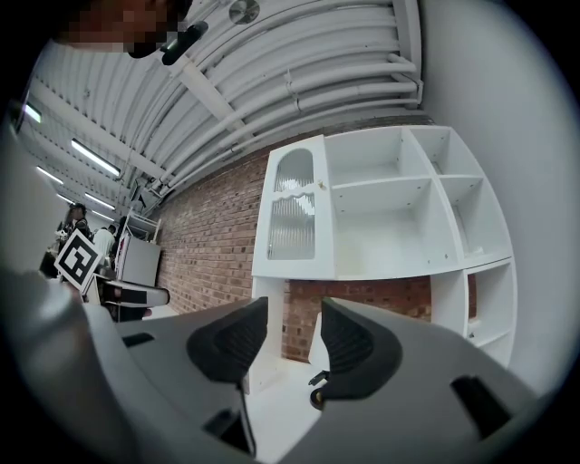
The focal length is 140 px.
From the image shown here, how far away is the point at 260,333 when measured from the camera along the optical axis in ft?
0.28

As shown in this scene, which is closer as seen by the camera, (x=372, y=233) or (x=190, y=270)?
(x=372, y=233)

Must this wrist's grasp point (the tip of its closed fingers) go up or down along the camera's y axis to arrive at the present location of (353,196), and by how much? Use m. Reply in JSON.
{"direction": "up", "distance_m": 0.194}

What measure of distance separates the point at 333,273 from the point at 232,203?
115.2cm

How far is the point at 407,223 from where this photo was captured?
540mm

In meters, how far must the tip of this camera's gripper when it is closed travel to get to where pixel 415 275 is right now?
0.41

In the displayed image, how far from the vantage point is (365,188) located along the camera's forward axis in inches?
18.22

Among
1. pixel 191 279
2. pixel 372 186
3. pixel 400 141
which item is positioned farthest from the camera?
pixel 191 279

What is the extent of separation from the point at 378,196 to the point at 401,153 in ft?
1.10

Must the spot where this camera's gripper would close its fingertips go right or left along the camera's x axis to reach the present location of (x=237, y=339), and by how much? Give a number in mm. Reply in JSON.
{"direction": "left", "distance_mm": 24}

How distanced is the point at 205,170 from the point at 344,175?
1899mm

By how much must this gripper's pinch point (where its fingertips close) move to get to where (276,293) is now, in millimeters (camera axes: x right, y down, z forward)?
(-61, 244, 512)

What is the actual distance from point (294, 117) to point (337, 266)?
1319mm

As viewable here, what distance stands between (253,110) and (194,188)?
1.52 meters

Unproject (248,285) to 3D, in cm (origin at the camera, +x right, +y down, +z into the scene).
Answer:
(-28.3, 36.8, 86.0)

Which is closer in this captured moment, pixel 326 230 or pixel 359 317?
pixel 359 317

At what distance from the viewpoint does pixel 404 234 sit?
21.06 inches

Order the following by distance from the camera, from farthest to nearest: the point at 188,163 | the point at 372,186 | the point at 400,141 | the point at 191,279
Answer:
the point at 188,163, the point at 191,279, the point at 400,141, the point at 372,186

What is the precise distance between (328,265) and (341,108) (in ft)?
4.15

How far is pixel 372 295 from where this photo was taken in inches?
22.19

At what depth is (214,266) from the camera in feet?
3.46

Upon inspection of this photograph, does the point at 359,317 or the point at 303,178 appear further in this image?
the point at 303,178

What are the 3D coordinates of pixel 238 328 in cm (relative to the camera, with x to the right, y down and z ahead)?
(-3.0, 5.6, 6.6)

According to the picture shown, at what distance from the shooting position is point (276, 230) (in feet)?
1.68

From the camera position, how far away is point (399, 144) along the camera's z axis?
0.53 metres

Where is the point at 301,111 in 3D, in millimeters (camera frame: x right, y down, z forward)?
(87, -1015, 937)

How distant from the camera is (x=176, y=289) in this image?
1.23 metres
